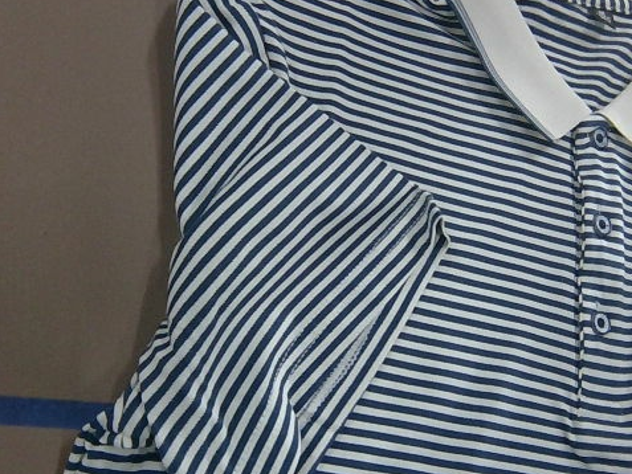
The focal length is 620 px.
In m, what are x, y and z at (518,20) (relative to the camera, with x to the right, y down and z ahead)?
(0.108, -0.116, 0.328)

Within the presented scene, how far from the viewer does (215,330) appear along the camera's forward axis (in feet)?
0.768

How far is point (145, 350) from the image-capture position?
0.237 metres

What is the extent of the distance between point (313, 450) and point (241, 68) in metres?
0.160

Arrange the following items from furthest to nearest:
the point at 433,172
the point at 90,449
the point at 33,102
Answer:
1. the point at 433,172
2. the point at 33,102
3. the point at 90,449

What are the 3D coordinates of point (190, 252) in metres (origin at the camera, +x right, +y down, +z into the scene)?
(-0.049, 0.006, 0.242)

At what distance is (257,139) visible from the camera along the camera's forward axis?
260mm

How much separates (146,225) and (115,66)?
70 mm

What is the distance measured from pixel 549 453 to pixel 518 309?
0.214ft

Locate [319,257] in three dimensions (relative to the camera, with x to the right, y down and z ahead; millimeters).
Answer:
(2, 9, 255)

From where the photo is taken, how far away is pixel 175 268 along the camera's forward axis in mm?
242

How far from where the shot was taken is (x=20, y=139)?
0.244m

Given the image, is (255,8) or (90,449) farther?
(255,8)

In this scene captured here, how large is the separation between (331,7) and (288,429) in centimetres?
19.5

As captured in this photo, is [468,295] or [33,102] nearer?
[33,102]

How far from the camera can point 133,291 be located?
241 millimetres

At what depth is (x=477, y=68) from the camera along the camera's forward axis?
0.319 metres

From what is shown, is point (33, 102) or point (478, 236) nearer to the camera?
point (33, 102)

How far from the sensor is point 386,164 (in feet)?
0.910

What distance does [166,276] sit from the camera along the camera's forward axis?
0.811 ft

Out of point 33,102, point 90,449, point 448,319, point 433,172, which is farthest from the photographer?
point 433,172

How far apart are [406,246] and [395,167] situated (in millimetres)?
41

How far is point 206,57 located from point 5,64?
0.078 meters
